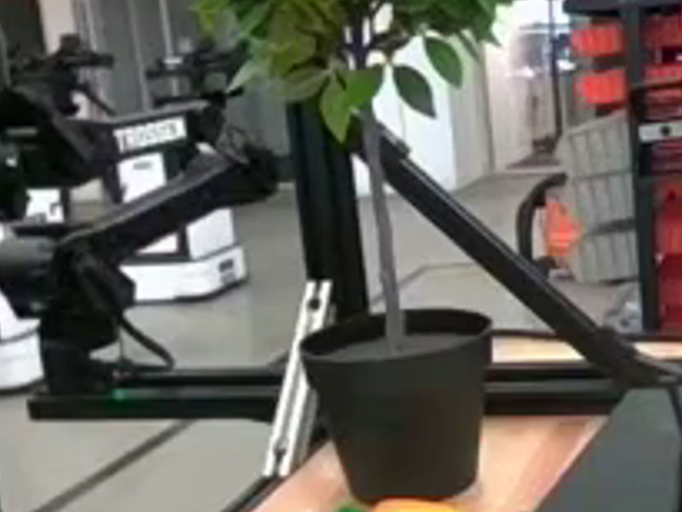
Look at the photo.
Determine whether the surface at [118, 503] or the surface at [88, 364] is closer to the camera.
surface at [88, 364]
Determine whether the surface at [477, 463] or the surface at [171, 467] is closer to the camera.
surface at [477, 463]
Determine whether the surface at [234, 18] or the surface at [450, 490] is closer to the camera.
surface at [234, 18]
what depth is the surface at [81, 447] at
Use centimetres. Just the number.
367.0
How much is the distance from the surface at [118, 503] to the surface at [88, 364]? Use centimetres. Just the number.
229.2
